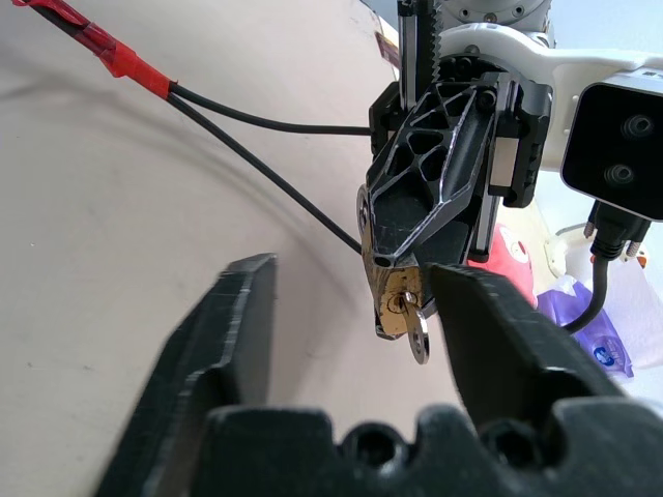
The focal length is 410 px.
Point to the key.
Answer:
[419,334]

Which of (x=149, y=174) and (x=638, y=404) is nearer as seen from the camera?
(x=638, y=404)

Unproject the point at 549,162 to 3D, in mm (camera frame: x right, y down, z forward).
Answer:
(91, -36, 170)

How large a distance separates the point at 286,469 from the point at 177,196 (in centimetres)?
17.2

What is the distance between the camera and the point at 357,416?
214 millimetres

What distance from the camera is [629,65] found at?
0.142 metres

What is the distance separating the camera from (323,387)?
20.8 cm

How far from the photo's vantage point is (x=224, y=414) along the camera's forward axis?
5.8 centimetres

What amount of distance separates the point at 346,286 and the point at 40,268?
0.536ft

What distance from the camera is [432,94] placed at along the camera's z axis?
5.60 inches

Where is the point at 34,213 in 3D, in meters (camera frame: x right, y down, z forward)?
(-0.108, -0.012, 0.147)

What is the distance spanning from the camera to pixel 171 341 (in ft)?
0.225

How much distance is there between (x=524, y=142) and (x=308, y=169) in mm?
166

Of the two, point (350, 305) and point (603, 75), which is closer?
point (603, 75)

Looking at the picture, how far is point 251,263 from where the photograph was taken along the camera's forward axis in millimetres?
92

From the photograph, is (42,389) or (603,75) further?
(603,75)

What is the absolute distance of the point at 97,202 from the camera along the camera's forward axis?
16.7 cm

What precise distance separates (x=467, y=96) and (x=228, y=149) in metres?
0.146
